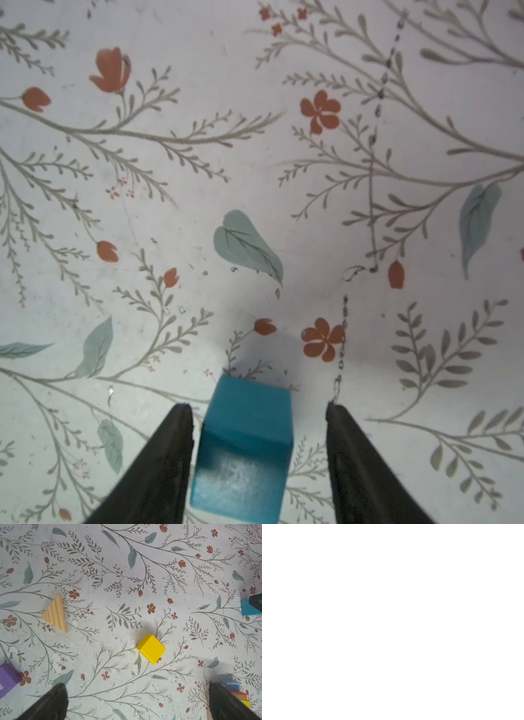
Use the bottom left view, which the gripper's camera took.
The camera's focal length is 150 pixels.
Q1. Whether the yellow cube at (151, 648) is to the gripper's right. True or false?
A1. true

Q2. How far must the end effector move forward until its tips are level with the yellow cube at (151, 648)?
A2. Depth-wise, along the approach, the yellow cube at (151, 648) lies in front of the fingers by 113 mm.

